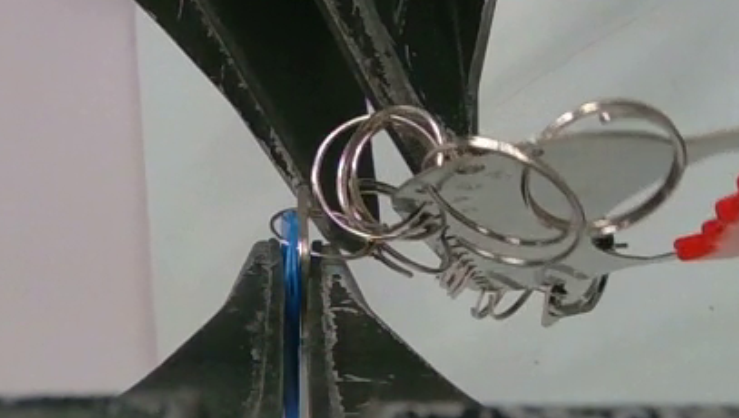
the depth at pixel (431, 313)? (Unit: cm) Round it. 53 cm
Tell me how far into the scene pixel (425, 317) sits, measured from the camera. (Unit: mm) 529 mm
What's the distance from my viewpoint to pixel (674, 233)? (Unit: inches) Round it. 16 in
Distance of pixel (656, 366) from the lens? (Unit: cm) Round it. 41 cm
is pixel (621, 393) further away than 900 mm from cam no
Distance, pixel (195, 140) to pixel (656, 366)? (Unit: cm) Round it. 54 cm
